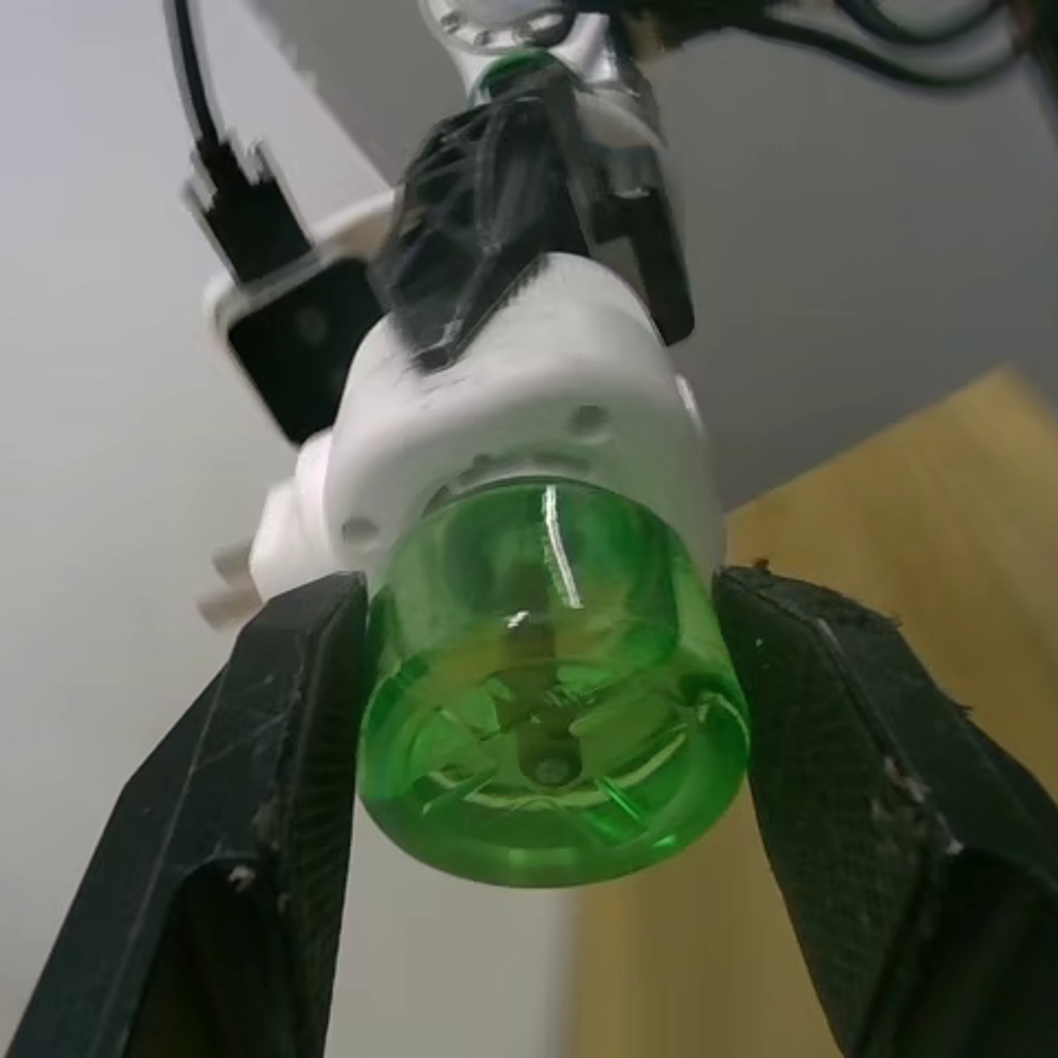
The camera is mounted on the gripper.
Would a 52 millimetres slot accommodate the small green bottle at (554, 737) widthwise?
Yes.

